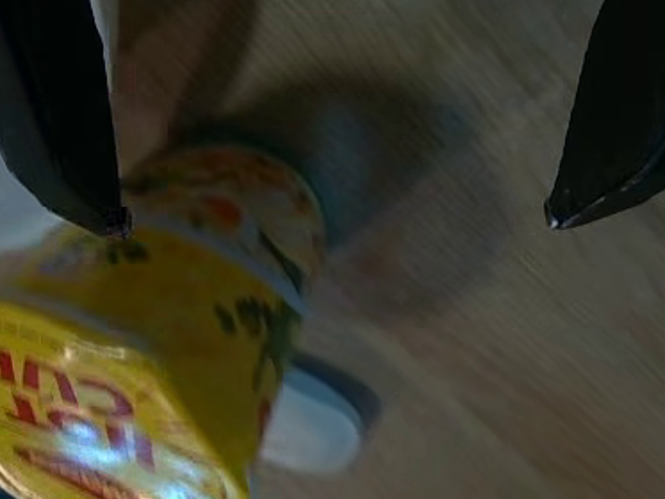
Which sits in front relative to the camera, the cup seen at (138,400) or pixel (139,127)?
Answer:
the cup seen at (138,400)
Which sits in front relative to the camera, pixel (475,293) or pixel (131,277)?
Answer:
pixel (131,277)
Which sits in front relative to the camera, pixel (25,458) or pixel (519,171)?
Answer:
pixel (25,458)
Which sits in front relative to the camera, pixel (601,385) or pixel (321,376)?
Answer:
pixel (601,385)
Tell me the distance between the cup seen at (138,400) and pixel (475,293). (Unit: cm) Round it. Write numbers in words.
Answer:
fourteen centimetres
